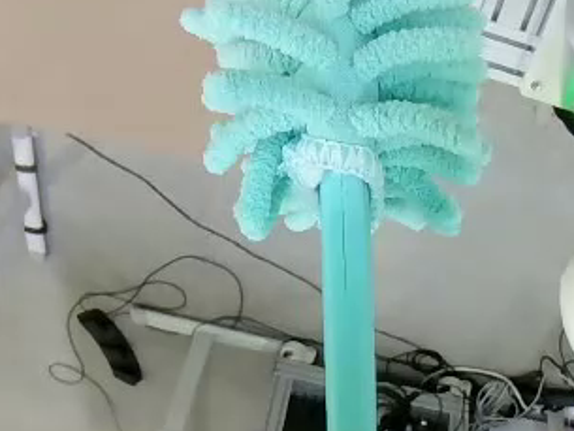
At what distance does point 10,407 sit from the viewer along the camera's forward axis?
8.987ft

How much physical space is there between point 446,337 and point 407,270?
0.284 meters

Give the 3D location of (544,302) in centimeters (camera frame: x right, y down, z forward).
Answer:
(70.0, 22.4, 175.6)

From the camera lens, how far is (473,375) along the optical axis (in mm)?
1970

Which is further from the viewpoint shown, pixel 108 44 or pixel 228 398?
pixel 228 398

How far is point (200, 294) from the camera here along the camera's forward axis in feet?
6.683

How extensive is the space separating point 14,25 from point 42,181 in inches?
54.60

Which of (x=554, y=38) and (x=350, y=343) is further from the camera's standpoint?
(x=554, y=38)

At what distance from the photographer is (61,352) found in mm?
2391

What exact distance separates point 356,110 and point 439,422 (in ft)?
6.211

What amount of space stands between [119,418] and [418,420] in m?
1.305

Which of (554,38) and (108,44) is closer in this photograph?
(108,44)

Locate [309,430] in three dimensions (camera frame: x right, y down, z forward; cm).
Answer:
(6.2, 61.3, 189.2)

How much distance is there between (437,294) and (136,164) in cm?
87.9

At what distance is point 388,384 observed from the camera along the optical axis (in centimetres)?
190.9

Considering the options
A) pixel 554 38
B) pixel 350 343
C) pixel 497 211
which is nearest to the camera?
pixel 350 343

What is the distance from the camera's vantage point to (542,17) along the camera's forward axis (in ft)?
2.000

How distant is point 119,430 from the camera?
2656 millimetres

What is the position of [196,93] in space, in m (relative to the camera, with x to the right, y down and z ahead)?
(-0.077, -0.105, 0.575)

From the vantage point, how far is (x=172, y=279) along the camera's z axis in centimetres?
201.4

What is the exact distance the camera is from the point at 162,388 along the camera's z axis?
7.857ft

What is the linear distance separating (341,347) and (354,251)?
0.018 metres

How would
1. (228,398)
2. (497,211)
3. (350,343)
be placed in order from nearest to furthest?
(350,343)
(497,211)
(228,398)
